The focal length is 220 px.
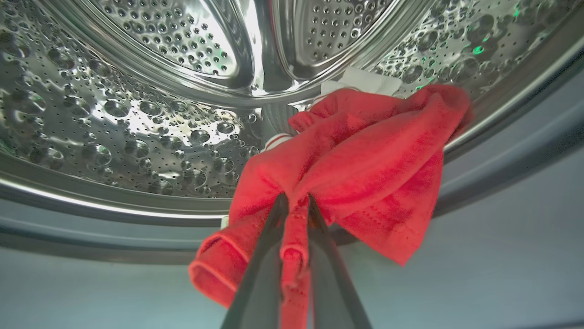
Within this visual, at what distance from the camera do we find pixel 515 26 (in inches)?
8.09

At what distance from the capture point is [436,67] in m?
0.278
